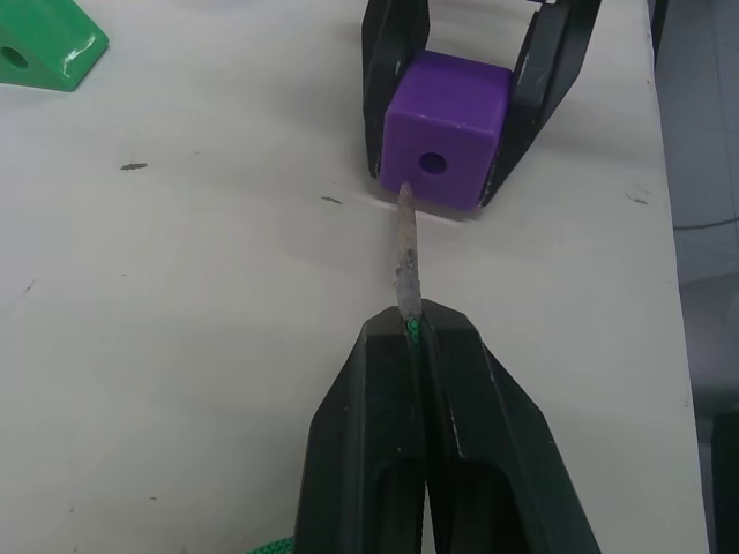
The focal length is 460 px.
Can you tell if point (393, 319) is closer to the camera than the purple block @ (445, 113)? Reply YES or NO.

YES

